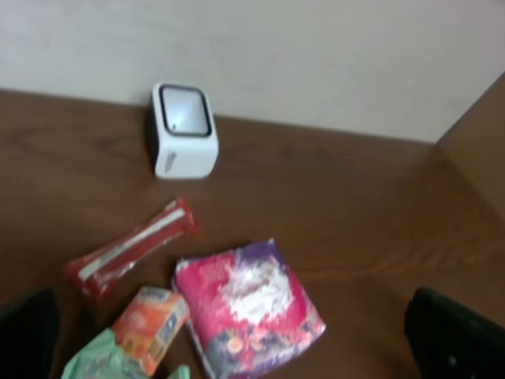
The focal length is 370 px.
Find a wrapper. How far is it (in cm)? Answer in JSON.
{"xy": [256, 323], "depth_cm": 34.8}
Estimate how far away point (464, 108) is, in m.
0.921
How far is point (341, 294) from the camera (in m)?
0.497
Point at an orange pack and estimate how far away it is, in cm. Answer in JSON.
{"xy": [154, 316], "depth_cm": 33.3}
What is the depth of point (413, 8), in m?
0.637
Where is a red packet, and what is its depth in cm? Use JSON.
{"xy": [97, 270], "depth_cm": 36.3}
